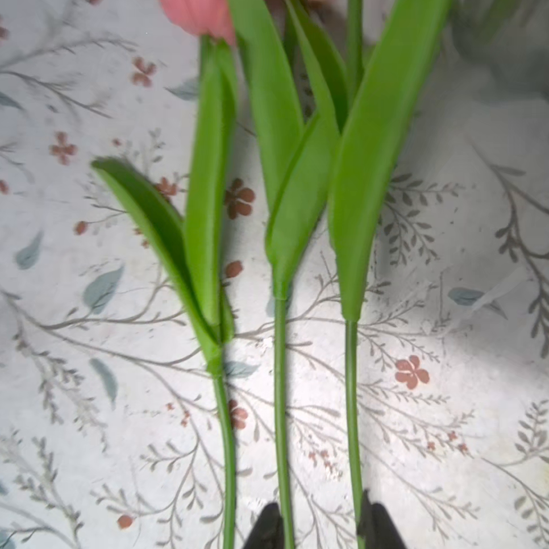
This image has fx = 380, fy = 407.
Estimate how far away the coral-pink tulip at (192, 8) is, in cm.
13.8
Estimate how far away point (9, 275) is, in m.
0.203
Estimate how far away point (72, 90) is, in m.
0.179
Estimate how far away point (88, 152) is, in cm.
18.3
